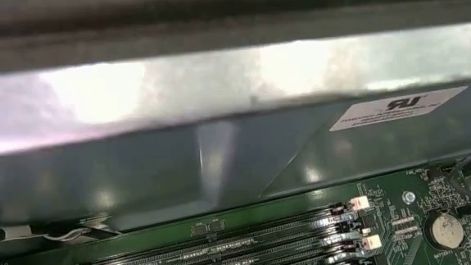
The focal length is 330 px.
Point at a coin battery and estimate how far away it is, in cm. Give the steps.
Pixel: (445, 229)
Edge pixels: (425, 222), (463, 241)
Span in the image = √((463 − 425)² + (241 − 222)²) = 42 px
Real span ≈ 2.3 cm
Depth = focal length × real span ÷ span in the image = 330 × 2.3 ÷ 42 = 18.1 cm
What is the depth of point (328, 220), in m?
0.18
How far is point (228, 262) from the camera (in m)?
0.17
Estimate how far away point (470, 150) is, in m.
0.19
